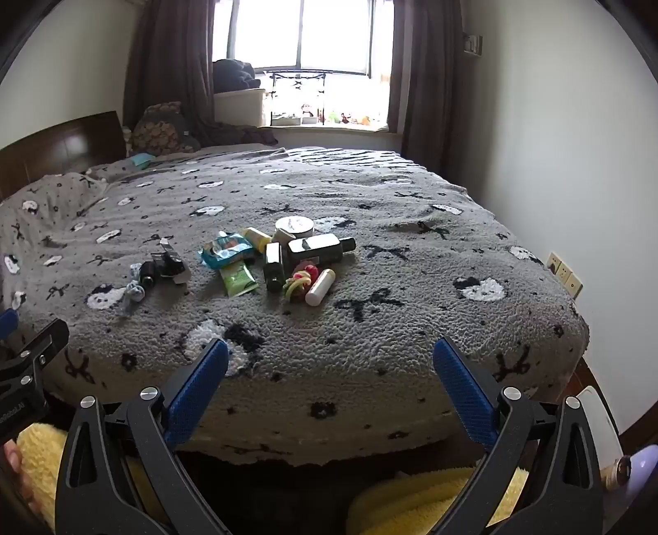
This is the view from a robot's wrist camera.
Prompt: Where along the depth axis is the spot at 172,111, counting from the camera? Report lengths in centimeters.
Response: about 131.3 centimeters

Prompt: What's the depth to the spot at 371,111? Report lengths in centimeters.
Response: about 215.0 centimeters

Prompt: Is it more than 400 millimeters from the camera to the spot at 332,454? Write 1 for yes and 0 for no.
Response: 0

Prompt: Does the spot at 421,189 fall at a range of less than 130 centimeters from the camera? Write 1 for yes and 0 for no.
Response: 1

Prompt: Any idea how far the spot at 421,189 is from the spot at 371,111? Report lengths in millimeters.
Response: about 1949 millimeters

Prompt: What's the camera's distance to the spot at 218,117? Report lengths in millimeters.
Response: about 1503 millimeters

